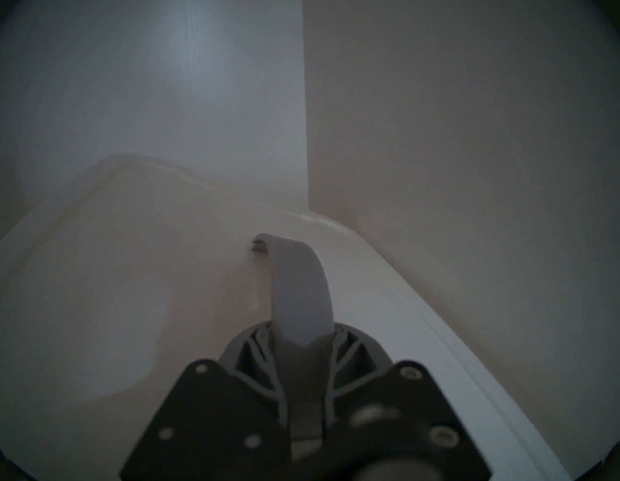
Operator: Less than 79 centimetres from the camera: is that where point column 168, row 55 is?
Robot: Yes
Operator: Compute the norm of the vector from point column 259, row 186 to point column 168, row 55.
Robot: About 23.9 centimetres
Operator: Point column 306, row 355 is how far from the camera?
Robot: About 10.3 centimetres
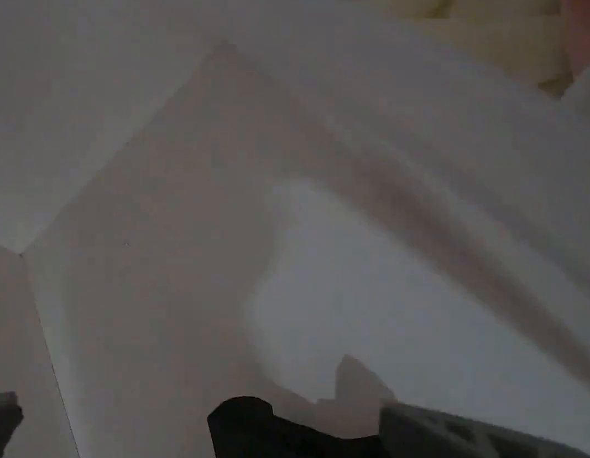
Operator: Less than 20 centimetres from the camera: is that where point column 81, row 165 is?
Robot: No
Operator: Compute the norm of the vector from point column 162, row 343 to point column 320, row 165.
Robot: About 16.3 centimetres
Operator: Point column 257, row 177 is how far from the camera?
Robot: About 38.0 centimetres
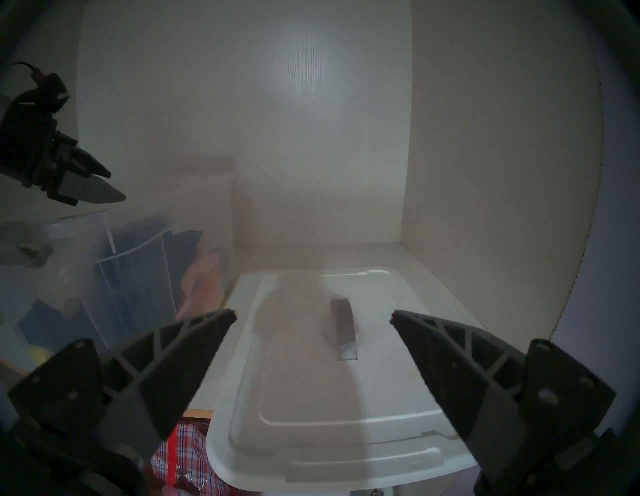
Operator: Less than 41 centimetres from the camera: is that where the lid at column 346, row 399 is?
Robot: Yes
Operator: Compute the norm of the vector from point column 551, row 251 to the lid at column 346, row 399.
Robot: About 28.9 centimetres
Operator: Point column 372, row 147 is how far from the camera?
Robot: About 63.7 centimetres
